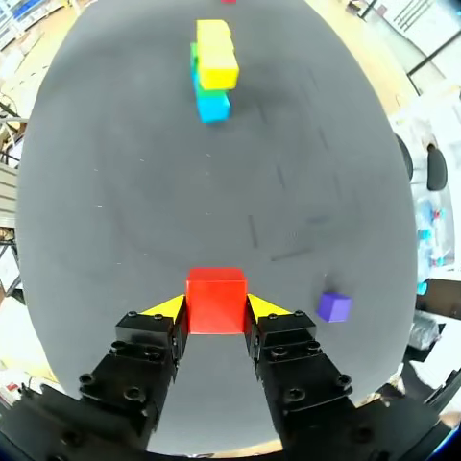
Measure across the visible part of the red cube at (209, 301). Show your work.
True span ≈ 3.0 cm
Opposite edges: (186, 301), (246, 301)
Span in the image = 246 - 186 = 60 px
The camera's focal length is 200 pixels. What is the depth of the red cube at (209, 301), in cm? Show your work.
Depth = focal length · true span / span in the image = 200 · 3.0 / 60 = 10.0 cm
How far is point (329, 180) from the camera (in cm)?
23.6
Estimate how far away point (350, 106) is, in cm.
25.2
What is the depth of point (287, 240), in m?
0.224
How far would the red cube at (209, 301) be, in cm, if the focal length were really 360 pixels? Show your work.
Depth = focal length · true span / span in the image = 360 · 3.0 / 60 = 18.0 cm
